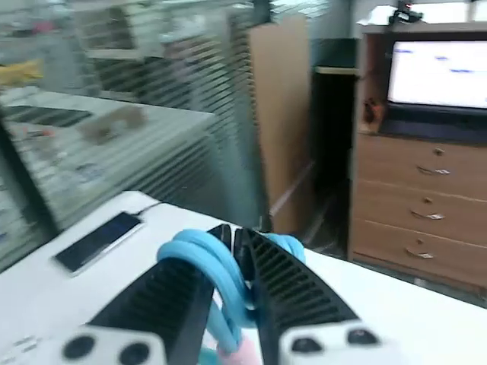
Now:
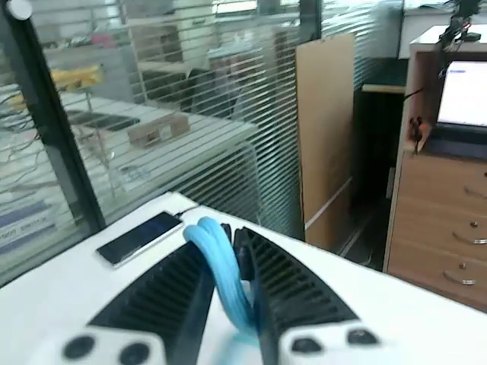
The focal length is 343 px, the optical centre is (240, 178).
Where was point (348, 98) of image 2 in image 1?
[303, 81]
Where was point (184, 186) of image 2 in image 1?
[144, 183]
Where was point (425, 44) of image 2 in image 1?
[375, 26]
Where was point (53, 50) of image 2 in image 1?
out of view
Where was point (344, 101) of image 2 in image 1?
[300, 85]
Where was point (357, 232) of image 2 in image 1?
[320, 215]
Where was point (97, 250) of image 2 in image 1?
[55, 257]
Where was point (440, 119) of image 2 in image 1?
[391, 99]
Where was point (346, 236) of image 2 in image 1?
[311, 220]
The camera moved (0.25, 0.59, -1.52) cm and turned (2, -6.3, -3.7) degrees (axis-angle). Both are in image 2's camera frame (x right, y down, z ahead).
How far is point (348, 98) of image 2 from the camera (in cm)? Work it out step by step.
Match in image 1: (303, 81)
Lens distortion: small
Corrected for the turn = (303, 81) rotated by (-2, 6.3, 3.7) degrees = (348, 97)
Shift in y = 97 − 98 = -1 px, too small to triangulate
Estimated depth ≈ 136.6 cm
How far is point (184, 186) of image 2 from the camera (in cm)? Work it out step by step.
Match in image 1: (144, 183)
Lens distortion: small
Corrected for the turn = (144, 183) rotated by (-2, 6.3, 3.7) degrees = (183, 190)
Shift in y = 190 − 186 = 4 px, too small to triangulate
Estimated depth ≈ 89.1 cm
